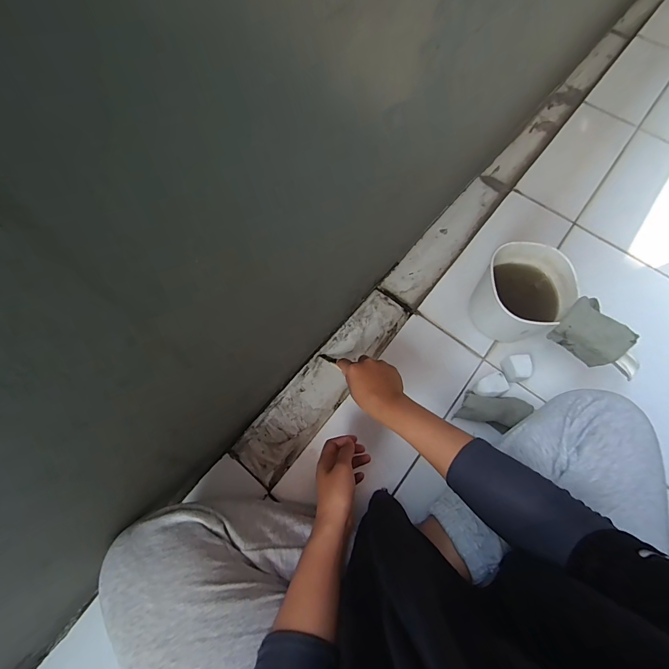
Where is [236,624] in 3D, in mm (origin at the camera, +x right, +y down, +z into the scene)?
(-97, 286, 344)

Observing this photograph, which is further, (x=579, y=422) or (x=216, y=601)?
(x=579, y=422)

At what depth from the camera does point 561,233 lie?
73.9cm

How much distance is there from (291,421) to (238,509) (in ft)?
0.581

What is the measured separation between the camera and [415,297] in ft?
2.233

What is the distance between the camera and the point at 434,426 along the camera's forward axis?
425mm

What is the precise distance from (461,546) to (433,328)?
349mm

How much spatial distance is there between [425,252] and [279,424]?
1.456ft

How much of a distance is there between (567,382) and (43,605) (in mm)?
917

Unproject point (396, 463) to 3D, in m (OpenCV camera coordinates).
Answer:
(0.098, 0.203, 0.549)

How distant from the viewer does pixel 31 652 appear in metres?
0.424

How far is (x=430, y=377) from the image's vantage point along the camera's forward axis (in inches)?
24.09

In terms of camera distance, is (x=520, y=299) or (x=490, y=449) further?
(x=520, y=299)

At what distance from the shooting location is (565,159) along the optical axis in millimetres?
801

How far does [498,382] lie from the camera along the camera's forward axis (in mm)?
562

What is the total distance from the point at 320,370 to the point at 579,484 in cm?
38.9

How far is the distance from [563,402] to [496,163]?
2.036ft

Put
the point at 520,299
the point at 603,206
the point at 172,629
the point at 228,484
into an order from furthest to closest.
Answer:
the point at 603,206 > the point at 520,299 > the point at 228,484 > the point at 172,629

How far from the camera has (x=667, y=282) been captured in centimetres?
70.5

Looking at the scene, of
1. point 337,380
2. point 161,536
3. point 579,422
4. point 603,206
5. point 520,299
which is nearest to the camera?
point 161,536

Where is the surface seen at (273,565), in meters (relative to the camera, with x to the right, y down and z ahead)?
(-0.068, 0.261, 0.395)

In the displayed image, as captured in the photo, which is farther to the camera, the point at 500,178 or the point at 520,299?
the point at 500,178

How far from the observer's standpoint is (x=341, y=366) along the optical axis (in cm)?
55.4
